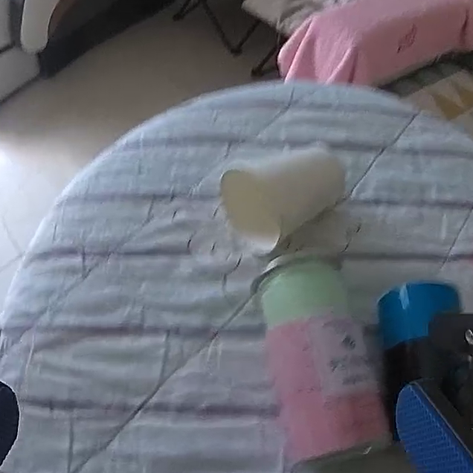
Quick one: is the white paper cup under 2 inches wide?

no

Work out how long the white paper cup is. [inches]

It's about 4.1 inches long.

So how far away from us is the white paper cup in this picture? [inches]

Around 12.9 inches.

